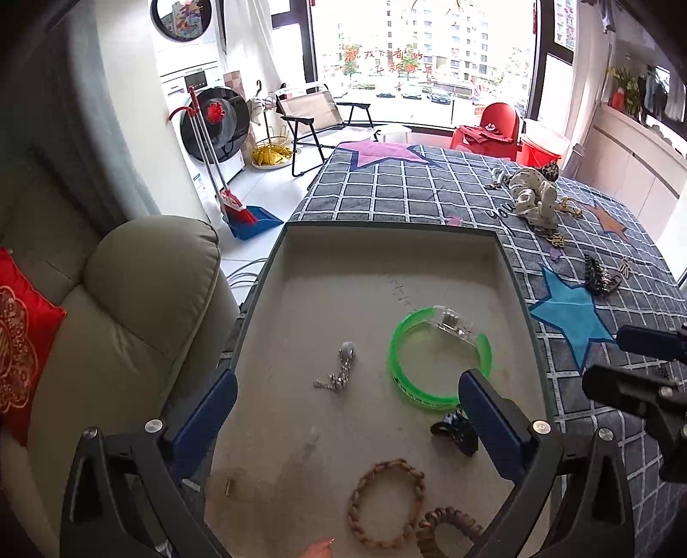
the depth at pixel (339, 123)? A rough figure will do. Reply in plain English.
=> The distance from the camera to pixel (339, 123) is 146 centimeters.
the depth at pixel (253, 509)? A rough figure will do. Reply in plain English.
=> The distance from the camera to pixel (253, 509) is 12 centimeters.
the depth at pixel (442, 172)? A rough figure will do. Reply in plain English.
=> The distance from the camera to pixel (442, 172) is 39 centimeters.
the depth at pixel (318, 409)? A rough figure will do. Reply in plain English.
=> The distance from the camera to pixel (318, 409) is 17 centimeters.
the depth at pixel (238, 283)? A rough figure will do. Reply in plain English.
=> The distance from the camera to pixel (238, 283) is 102 centimeters.
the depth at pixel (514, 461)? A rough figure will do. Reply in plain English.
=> The distance from the camera to pixel (514, 461) is 6 centimeters.
